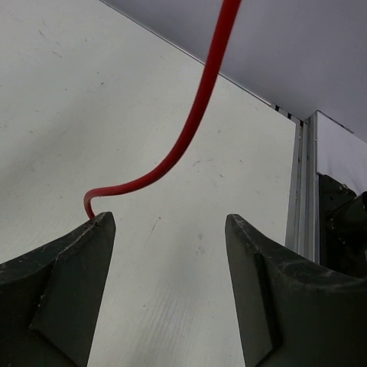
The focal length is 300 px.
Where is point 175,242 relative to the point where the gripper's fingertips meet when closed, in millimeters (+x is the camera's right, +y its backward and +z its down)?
(-1, -155, 41)

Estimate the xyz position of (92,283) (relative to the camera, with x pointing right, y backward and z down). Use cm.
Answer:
(-3.6, -11.7, 3.9)

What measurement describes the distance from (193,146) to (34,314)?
0.339 metres

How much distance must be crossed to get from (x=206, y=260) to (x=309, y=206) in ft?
0.712

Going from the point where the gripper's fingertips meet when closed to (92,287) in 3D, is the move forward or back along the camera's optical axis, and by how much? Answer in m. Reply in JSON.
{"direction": "back", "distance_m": 0.031}

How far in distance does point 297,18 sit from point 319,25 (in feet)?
0.127

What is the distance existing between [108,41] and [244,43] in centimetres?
25.4

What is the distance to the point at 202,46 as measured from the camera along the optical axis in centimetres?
57.7

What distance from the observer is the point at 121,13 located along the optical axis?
542 mm

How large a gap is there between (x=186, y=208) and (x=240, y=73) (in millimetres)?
376

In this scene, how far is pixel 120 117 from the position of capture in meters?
0.371

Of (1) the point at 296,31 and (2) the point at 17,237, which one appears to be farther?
(1) the point at 296,31

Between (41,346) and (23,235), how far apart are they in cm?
19.4

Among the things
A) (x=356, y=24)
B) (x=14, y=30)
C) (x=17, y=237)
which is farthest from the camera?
(x=356, y=24)

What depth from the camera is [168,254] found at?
293 millimetres

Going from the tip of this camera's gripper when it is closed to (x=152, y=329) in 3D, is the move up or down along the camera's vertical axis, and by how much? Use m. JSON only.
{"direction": "down", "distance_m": 0.103}

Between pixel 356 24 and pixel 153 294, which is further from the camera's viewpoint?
pixel 356 24

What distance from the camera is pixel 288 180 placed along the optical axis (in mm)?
448

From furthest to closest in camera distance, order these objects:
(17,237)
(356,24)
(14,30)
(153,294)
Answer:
(356,24) → (14,30) → (153,294) → (17,237)

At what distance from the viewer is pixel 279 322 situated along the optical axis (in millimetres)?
69

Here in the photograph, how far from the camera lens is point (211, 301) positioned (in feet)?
0.934

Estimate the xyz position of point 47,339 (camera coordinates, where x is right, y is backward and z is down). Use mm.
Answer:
(-36, -78, 41)

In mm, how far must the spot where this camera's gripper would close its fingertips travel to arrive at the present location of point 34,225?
160

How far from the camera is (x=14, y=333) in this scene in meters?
0.064

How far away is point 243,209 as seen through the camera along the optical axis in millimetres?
373

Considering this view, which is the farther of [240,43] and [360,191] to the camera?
[240,43]

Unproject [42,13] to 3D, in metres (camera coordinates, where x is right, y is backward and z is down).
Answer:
(-0.201, -0.422, -0.242)
